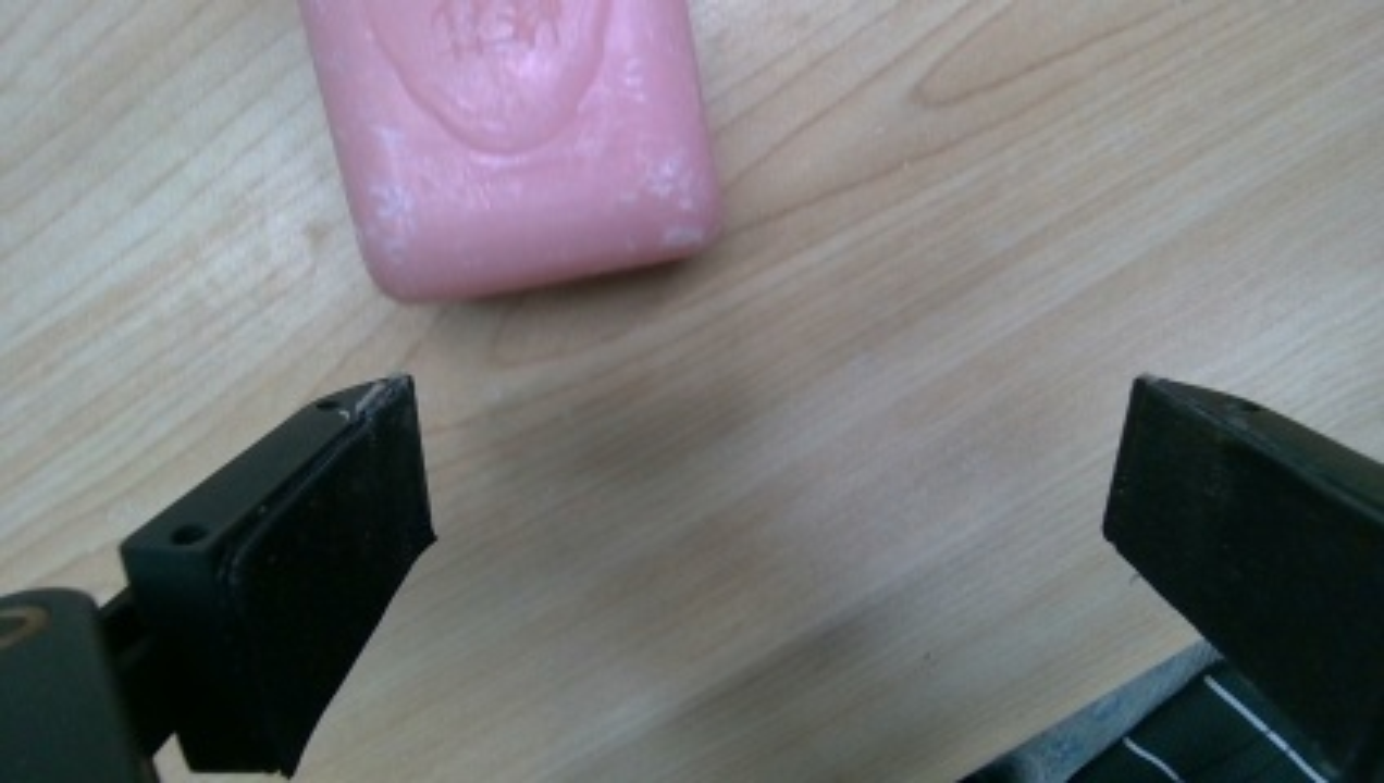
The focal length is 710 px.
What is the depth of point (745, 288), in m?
0.13
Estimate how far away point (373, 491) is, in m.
0.08
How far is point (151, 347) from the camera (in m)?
0.12
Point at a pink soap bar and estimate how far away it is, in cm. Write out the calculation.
Pixel: (517, 119)
Opposite edges: (340, 157), (700, 95)
Span in the image = √((700 - 340)² + (157 - 95)²) = 365 px
Actual span ≈ 5.0 cm
Distance = focal length · actual span / span in the image = 710 · 5.0 / 365 = 9.7 cm
